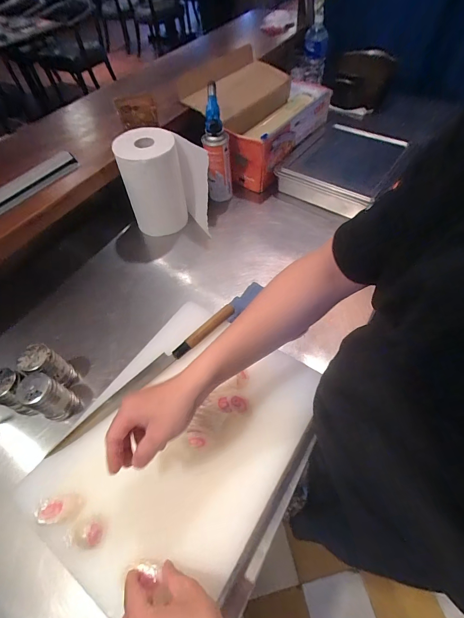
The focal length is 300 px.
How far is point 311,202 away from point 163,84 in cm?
49.6

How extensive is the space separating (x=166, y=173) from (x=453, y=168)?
1.754 feet

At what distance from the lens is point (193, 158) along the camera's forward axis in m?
0.64

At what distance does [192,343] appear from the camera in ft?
1.73

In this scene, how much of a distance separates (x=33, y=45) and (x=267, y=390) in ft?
7.90

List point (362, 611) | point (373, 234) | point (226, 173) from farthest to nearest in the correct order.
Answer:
point (362, 611) → point (226, 173) → point (373, 234)

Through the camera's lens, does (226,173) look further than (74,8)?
No

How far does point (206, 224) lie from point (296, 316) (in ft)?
1.47

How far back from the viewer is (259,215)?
2.616 ft

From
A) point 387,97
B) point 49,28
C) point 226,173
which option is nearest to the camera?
point 226,173

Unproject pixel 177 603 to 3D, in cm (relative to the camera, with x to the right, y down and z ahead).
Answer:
(-5.4, 29.0, 30.3)

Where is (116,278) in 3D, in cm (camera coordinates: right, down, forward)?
(-25.7, -6.8, 67.4)

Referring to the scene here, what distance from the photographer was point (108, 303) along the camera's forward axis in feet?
2.12

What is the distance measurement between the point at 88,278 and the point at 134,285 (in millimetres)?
104

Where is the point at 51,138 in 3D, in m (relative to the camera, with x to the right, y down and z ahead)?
(-0.412, -0.389, 0.688)

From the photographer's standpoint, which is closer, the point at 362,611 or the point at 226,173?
the point at 226,173

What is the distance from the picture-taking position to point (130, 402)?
348 mm

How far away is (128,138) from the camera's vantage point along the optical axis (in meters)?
0.62

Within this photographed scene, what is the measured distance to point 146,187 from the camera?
661mm

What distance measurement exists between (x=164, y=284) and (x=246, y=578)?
0.52 meters

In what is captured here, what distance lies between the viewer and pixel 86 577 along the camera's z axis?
0.36 m

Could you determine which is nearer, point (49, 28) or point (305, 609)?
point (305, 609)

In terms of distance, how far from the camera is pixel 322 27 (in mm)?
1075
